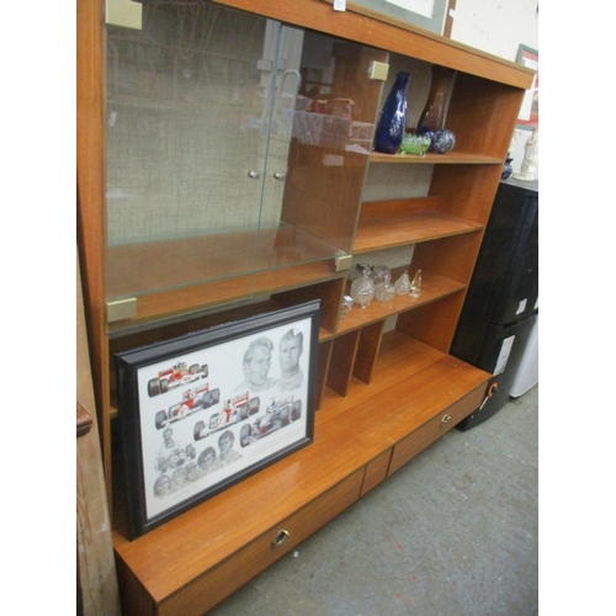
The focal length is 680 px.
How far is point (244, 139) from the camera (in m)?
1.913
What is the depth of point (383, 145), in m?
2.172
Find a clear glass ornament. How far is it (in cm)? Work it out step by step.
Location: (364, 288)
Opposite edges: (361, 306), (366, 267)
Size in pixels = sqrt((366 - 361)^2 + (306 - 267)^2) = 39 px
Actual size: about 14.1 cm
Distance from the camera = focal length * actual size / size in pixels = 680 * 14.1 / 39 = 245.8 cm
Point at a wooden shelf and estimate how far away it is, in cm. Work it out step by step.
Location: (435, 159)
Opposite edges: (370, 158), (504, 162)
Size in pixels = sqrt((504 - 370)^2 + (162 - 158)^2) = 134 px
Actual size: about 46.1 cm
Distance from the camera = focal length * actual size / size in pixels = 680 * 46.1 / 134 = 233.9 cm
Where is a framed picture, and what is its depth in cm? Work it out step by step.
Location: (213, 410)
Opposite edges: (127, 487), (317, 319)
Size in pixels = sqrt((317 - 127)^2 + (487 - 319)^2) = 254 px
Actual size: about 72.7 cm
Distance from the camera = focal length * actual size / size in pixels = 680 * 72.7 / 254 = 194.6 cm
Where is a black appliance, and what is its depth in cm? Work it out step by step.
Location: (502, 296)
Opposite edges: (477, 424), (519, 180)
Size in pixels = sqrt((519 - 477)^2 + (424 - 180)^2) = 248 px
Actual size: about 100.4 cm
Distance from the camera = focal length * actual size / size in pixels = 680 * 100.4 / 248 = 275.3 cm
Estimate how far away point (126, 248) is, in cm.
176.9
